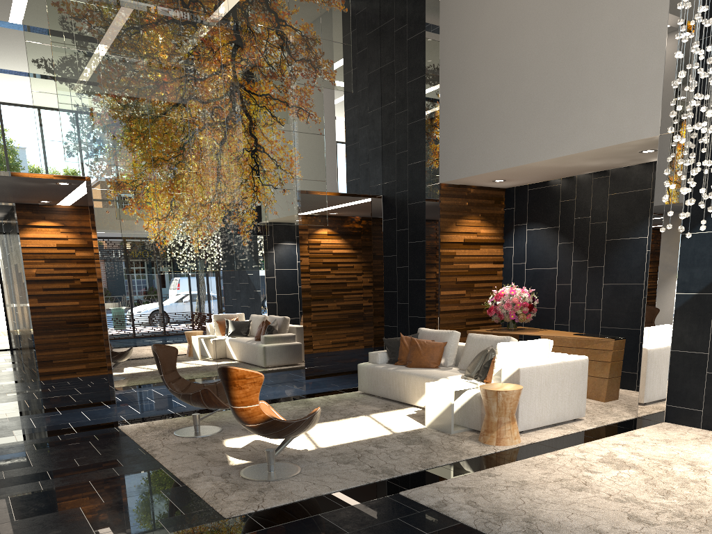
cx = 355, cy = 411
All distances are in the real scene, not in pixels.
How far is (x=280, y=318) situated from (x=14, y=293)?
21.0 feet

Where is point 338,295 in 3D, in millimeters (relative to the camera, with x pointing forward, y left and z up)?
(12769, 363, 2453)

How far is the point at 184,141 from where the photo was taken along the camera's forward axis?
688 cm

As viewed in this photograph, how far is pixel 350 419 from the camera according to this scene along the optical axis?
6601mm

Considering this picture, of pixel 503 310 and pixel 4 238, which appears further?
pixel 4 238

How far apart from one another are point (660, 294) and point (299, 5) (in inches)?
217

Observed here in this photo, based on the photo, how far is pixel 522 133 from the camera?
7.12m

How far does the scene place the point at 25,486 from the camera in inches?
185

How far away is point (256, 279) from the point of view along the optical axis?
8.61 meters

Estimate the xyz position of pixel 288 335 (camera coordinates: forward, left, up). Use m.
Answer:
(9.04, 1.02, 1.14)

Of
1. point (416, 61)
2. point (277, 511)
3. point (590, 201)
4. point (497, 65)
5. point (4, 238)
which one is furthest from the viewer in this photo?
point (4, 238)

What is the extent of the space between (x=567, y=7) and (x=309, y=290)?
702 centimetres

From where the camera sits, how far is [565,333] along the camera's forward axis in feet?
26.0

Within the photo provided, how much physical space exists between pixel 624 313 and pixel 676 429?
7.90 ft

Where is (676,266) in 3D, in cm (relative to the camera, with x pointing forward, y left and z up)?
(582, -312, 140)

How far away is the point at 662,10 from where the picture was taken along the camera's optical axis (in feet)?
18.4

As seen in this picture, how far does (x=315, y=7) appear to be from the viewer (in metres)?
7.46

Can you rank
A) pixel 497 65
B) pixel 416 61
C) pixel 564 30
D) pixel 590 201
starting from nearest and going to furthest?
pixel 564 30 < pixel 497 65 < pixel 590 201 < pixel 416 61

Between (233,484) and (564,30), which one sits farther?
(564,30)

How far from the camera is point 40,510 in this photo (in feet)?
13.8

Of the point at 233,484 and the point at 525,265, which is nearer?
the point at 233,484

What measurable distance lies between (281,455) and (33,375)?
7361 mm

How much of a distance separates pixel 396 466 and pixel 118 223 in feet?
16.5
